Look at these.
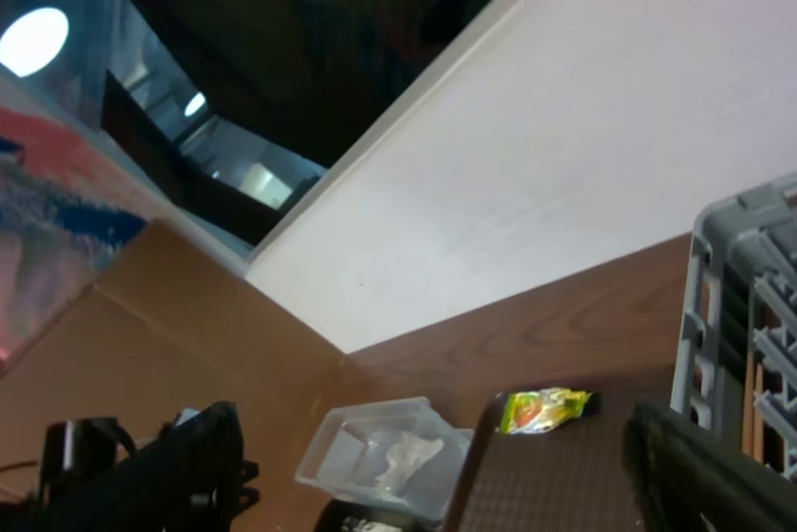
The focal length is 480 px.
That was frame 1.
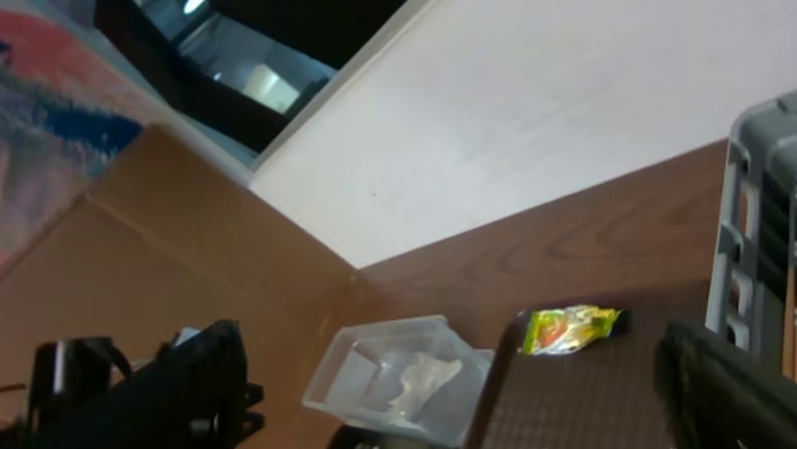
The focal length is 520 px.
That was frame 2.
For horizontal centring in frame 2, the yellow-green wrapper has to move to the left.
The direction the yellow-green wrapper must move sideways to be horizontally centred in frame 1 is left.
